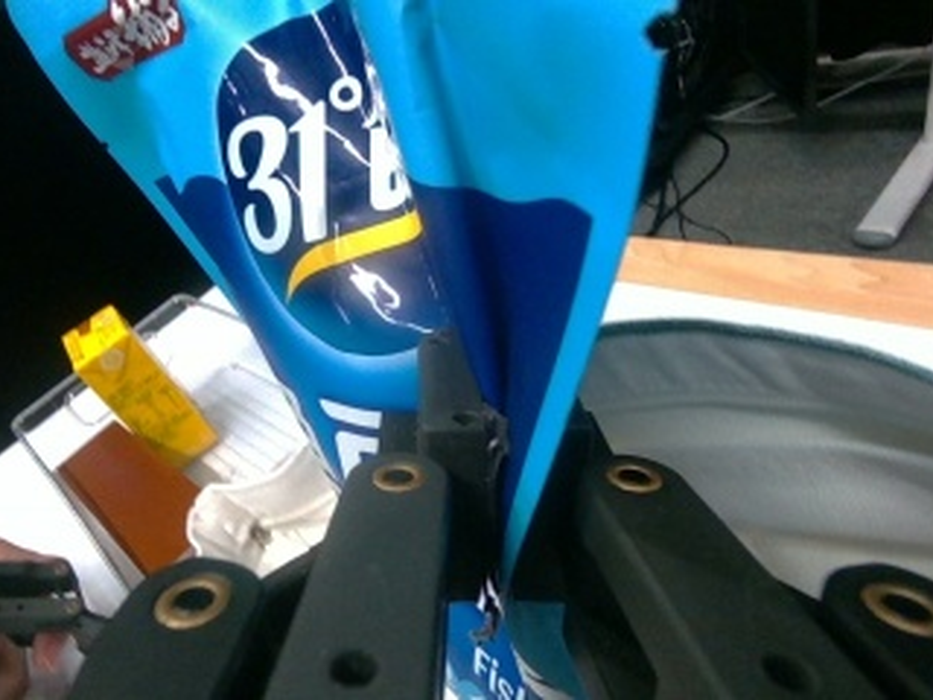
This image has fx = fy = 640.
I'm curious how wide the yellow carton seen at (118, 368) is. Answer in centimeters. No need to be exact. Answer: ~4 centimeters
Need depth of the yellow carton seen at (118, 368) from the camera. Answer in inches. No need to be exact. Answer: ~16 inches
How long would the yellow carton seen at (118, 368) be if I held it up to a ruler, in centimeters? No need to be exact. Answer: ~12 centimeters
